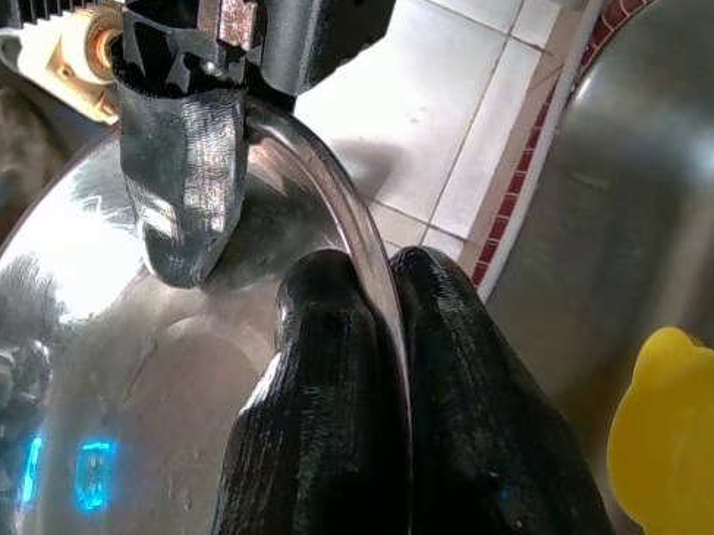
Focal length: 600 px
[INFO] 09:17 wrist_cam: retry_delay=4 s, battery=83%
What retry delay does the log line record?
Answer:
4 s
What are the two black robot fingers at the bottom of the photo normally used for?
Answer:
Gripping and holding objects
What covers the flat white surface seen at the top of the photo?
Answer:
It is covered with white tiles separated by thin lines.
Could you work out the distance between the surface at x=477, y=47 and the surface at x=204, y=128?
Answer:
19.1 inches
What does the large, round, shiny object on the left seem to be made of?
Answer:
Metal, likely stainless steel
Please compute the straight-line distance between the yellow cup @ x=701, y=462 and the surface at x=387, y=90.
Answer:
14.9 inches
